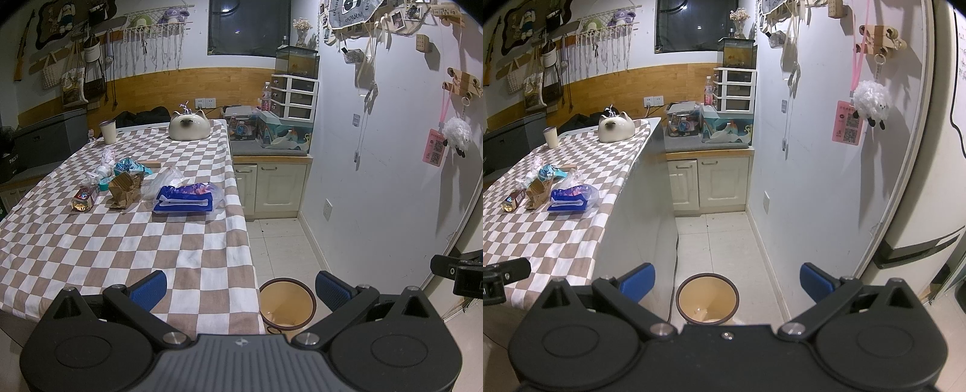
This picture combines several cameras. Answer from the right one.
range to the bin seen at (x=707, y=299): 0.988 m.
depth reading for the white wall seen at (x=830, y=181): 0.618 m.
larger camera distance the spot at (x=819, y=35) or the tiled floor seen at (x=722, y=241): The tiled floor seen at (x=722, y=241).
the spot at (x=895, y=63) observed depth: 0.283 m.
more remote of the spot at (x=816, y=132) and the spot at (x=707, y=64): The spot at (x=707, y=64).
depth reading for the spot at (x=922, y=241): 0.381 m.
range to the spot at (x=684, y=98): 1.694 m.
